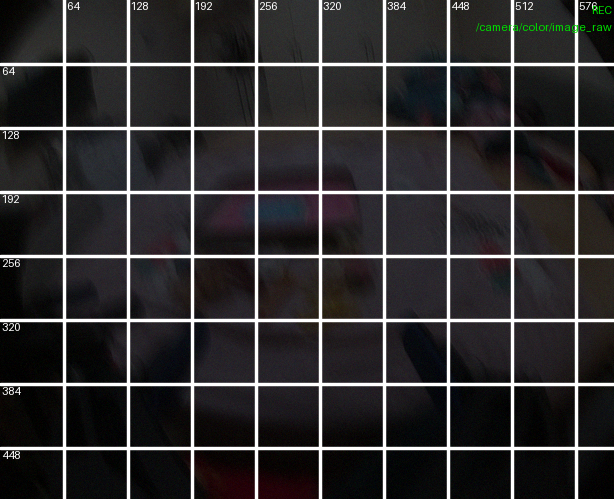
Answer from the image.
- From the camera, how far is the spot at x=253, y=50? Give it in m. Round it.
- 2.28 meters
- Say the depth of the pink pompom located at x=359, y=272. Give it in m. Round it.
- 0.29 meters
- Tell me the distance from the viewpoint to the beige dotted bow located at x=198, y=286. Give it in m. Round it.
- 0.29 meters
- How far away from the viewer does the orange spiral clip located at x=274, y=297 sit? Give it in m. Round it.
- 0.29 meters
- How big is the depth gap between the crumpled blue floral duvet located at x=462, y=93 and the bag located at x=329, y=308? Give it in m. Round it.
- 0.55 meters
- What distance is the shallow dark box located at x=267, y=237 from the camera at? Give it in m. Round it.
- 0.37 meters
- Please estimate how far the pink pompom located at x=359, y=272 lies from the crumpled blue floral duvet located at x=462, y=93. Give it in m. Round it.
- 1.21 meters
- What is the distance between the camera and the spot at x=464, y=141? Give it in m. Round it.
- 0.85 meters
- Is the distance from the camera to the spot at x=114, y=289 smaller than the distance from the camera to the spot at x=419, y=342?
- No
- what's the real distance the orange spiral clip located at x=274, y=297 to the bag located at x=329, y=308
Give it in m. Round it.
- 0.07 meters
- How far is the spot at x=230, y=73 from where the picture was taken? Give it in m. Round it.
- 2.54 meters
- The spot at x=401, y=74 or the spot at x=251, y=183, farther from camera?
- The spot at x=401, y=74
